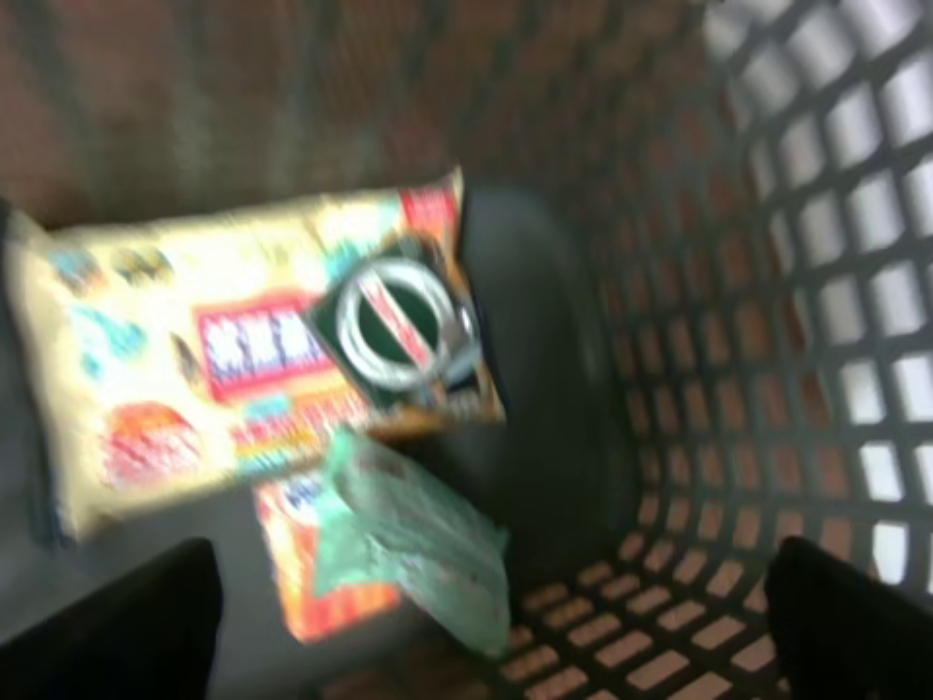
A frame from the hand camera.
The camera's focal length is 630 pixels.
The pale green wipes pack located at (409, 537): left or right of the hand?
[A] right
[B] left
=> B
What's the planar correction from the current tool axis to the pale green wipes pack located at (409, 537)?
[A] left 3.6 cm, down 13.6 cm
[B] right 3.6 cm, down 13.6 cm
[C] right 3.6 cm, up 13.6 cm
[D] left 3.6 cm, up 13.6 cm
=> A
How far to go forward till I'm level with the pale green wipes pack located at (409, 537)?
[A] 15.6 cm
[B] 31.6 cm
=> A
